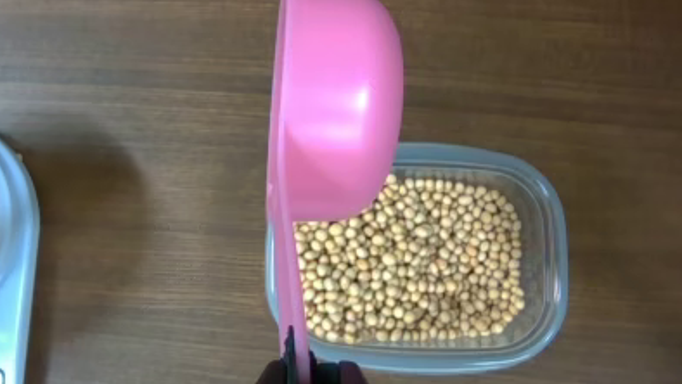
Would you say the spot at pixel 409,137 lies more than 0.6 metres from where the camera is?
No

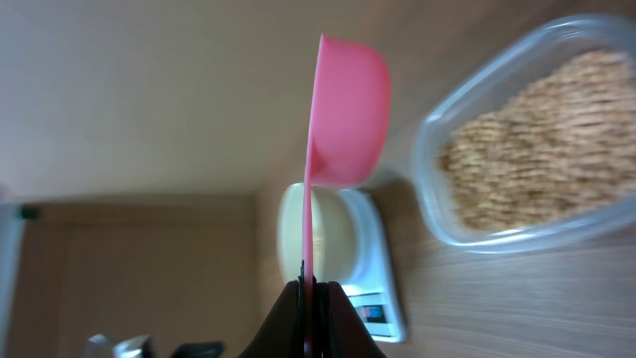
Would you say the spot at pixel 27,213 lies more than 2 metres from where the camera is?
No

